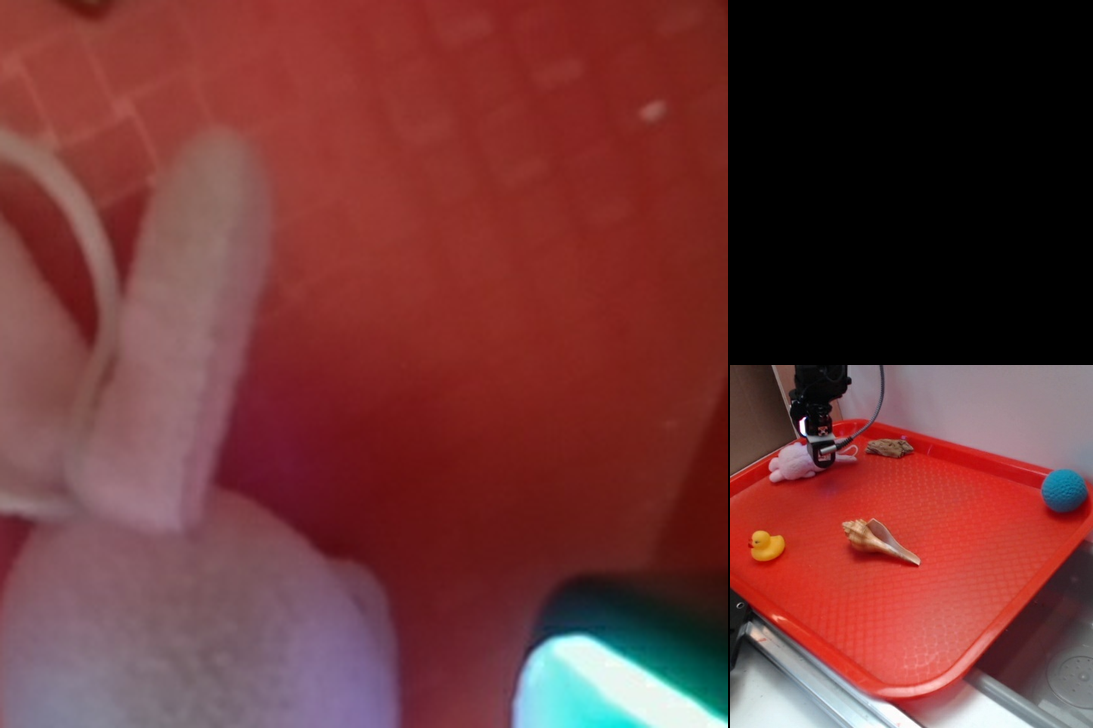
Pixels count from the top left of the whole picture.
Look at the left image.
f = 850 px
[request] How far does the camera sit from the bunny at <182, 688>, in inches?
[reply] About 2.3 inches from the camera.
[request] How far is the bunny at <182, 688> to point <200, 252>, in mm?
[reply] Looks like 32 millimeters.
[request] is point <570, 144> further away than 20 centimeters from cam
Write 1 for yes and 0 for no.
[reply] 0
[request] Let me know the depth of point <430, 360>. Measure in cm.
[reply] It's about 9.6 centimeters away.
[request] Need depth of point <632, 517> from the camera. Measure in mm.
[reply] It's 105 millimeters away.
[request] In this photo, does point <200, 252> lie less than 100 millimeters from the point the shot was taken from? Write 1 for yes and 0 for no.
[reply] 1
